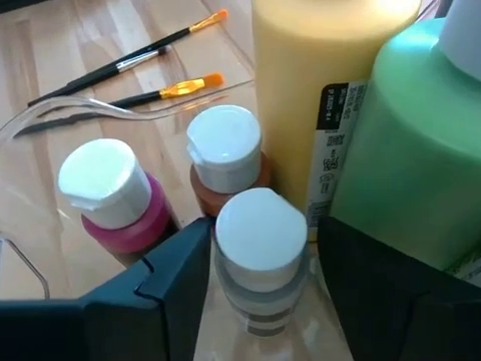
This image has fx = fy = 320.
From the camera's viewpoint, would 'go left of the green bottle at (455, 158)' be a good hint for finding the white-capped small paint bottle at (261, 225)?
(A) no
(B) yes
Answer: B
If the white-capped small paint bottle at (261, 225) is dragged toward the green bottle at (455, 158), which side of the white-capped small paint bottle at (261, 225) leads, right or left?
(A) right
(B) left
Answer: A
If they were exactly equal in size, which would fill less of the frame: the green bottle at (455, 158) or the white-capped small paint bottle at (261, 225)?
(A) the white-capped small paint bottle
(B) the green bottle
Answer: A
